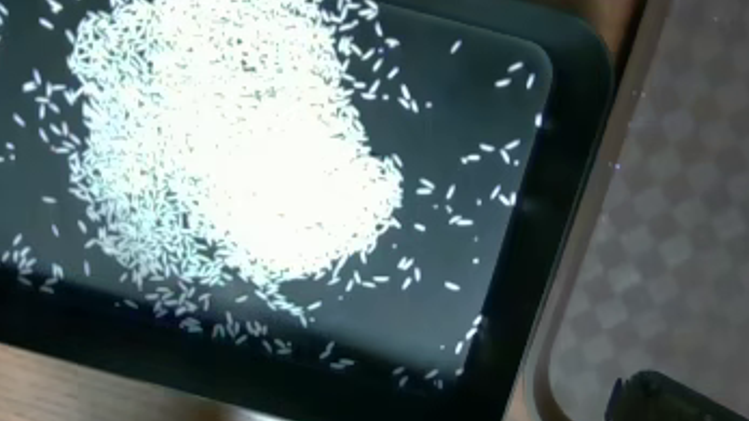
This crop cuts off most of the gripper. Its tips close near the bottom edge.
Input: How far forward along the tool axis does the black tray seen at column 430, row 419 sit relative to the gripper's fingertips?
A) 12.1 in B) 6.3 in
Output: B)
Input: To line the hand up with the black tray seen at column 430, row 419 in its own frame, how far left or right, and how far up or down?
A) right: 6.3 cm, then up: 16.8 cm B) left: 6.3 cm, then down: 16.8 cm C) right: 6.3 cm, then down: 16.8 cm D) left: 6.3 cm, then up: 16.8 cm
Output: C)
